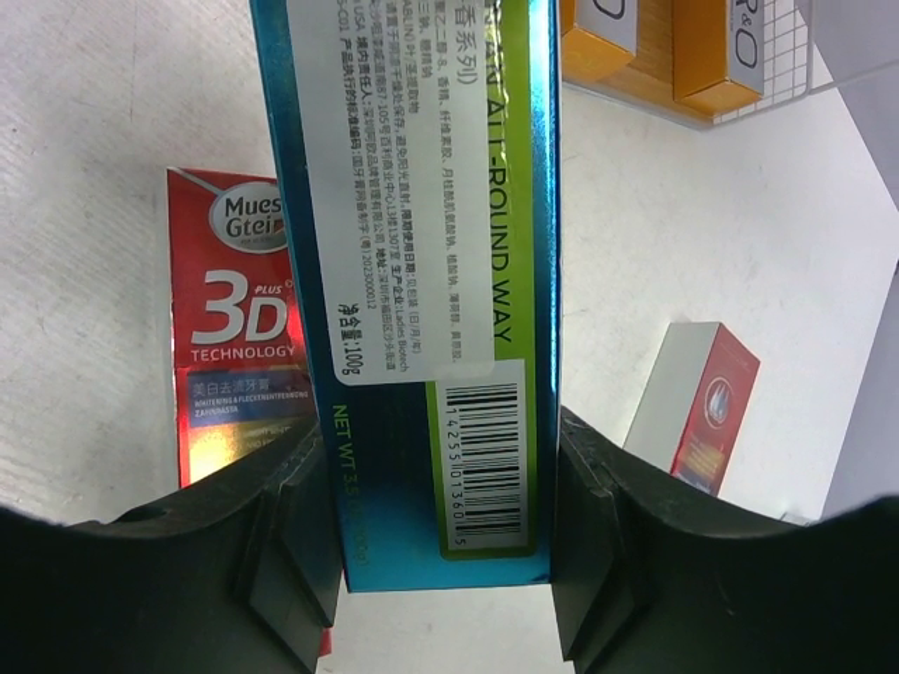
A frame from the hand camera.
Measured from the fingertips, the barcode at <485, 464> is 4.2 cm away.
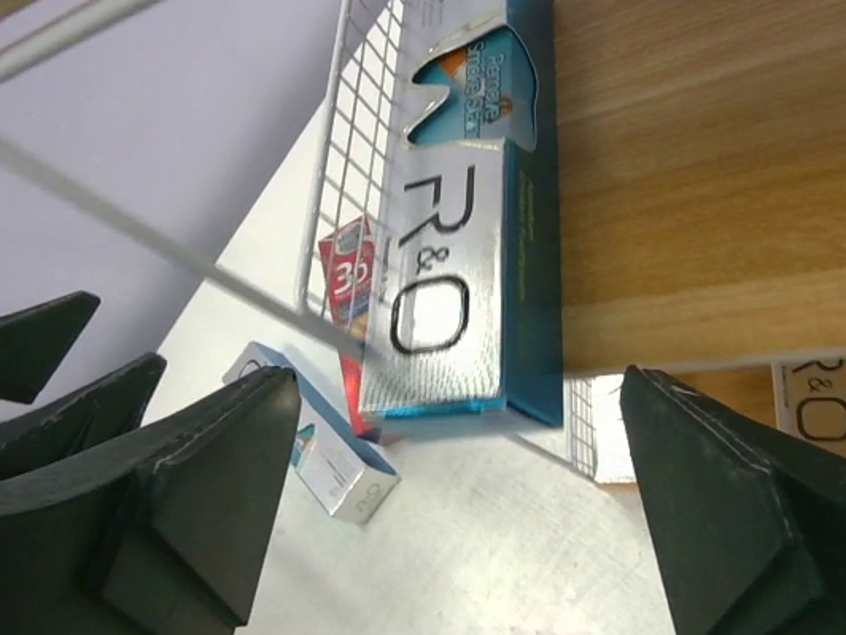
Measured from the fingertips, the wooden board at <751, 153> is 11.8 cm away.
